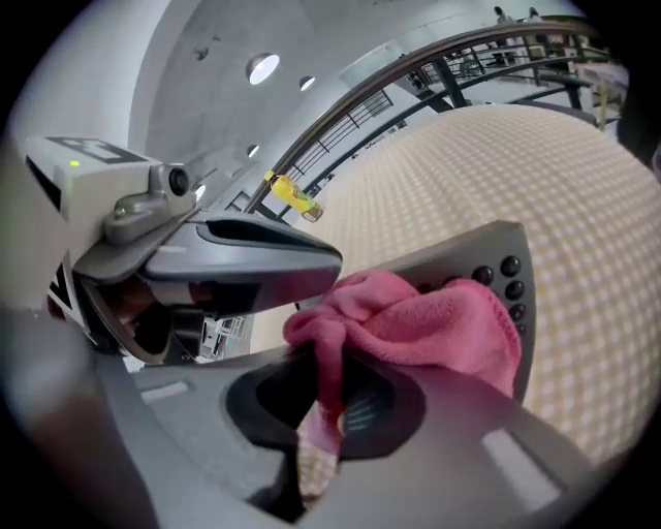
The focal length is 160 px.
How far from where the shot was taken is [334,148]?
5.817m

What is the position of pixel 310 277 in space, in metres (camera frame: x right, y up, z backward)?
(-0.013, -0.008, -0.091)

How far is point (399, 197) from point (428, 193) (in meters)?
0.060

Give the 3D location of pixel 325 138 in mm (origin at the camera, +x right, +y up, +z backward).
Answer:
(-252, 5386, -5607)

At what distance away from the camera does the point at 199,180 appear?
10.543 ft

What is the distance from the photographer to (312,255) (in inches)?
3.75

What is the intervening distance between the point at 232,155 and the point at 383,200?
6.326 m

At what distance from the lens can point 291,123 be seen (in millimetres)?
4738

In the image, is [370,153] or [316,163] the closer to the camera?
[370,153]

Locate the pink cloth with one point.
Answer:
(412, 320)

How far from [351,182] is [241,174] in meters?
6.672

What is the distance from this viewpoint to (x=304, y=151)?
76.4 centimetres

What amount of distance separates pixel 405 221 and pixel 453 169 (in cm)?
13.8

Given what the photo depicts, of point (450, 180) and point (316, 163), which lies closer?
point (450, 180)

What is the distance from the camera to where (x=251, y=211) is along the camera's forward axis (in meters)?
1.161

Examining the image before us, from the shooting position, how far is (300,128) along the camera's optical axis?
5.010 meters

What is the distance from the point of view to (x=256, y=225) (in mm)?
100

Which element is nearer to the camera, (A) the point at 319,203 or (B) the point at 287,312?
(B) the point at 287,312
